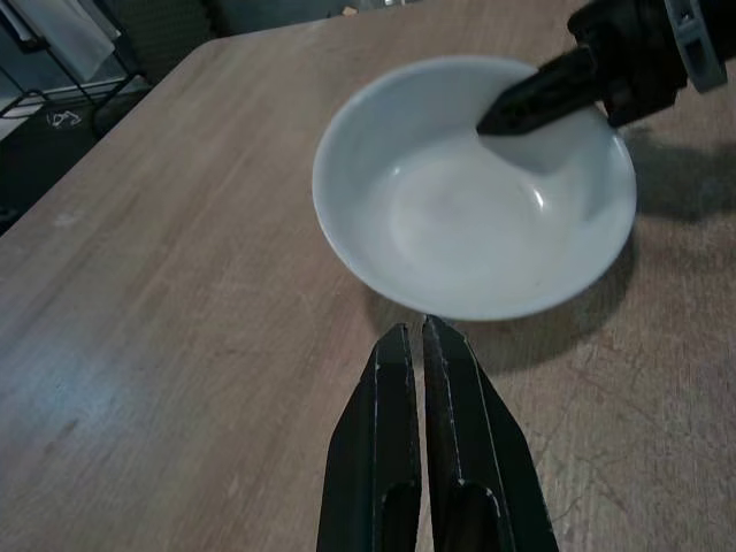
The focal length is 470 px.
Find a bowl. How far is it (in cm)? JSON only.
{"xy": [464, 224], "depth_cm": 24.9}
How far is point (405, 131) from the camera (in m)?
0.26
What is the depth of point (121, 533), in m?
0.20
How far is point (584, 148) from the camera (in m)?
0.23
